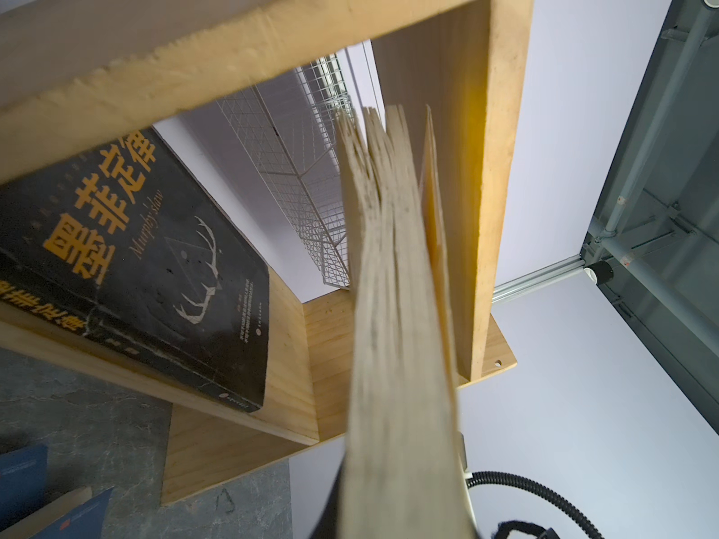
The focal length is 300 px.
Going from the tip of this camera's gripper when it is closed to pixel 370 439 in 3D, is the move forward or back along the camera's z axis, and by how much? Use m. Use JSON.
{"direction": "back", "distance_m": 0.041}

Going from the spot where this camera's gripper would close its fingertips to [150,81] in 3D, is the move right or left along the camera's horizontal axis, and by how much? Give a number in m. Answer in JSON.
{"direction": "left", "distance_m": 0.061}

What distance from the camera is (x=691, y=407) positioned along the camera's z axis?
2.042ft

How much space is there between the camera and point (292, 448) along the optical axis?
0.395 m

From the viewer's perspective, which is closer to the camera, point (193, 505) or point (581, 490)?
point (193, 505)

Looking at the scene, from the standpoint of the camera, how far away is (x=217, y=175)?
19.56 inches

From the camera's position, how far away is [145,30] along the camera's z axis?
0.091 m

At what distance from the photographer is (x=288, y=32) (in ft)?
0.264

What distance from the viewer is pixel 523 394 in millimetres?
740

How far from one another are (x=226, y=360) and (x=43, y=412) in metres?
0.243

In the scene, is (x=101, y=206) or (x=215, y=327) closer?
(x=101, y=206)

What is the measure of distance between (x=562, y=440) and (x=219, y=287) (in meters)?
0.801

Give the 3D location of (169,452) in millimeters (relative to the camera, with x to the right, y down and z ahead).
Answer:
(-254, 232, 440)

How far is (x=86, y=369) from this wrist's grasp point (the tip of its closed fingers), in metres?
0.160

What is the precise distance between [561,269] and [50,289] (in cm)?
103.0

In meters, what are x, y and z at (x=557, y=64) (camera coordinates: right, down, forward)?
(0.327, -0.317, 0.467)

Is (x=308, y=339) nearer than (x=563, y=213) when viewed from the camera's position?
Yes

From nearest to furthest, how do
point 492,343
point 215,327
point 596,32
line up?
point 215,327 → point 492,343 → point 596,32

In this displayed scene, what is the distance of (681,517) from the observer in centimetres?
54.5

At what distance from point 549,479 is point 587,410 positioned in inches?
7.00

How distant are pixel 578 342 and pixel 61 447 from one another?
0.981 metres

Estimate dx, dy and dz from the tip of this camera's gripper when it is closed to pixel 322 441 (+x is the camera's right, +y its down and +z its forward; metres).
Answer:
(-0.052, 0.152, 0.296)

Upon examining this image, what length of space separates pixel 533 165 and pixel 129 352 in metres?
0.692

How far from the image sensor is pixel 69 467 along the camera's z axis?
13.14 inches

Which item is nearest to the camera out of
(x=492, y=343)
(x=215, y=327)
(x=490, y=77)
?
(x=490, y=77)

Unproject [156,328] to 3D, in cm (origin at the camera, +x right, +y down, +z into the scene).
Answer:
(-11.2, 3.1, 18.2)

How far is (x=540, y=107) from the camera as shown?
51.4cm
